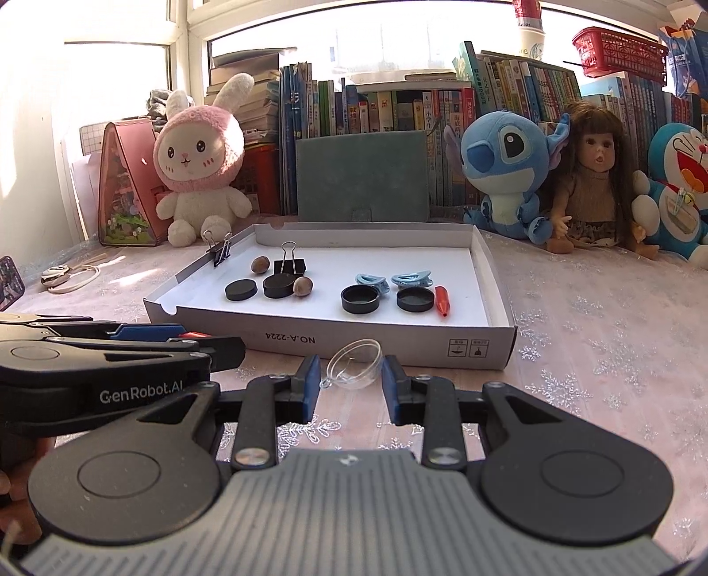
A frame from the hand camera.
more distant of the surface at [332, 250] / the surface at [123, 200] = surface at [123, 200]
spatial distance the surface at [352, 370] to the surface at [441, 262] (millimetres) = 195
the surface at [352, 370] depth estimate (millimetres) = 213
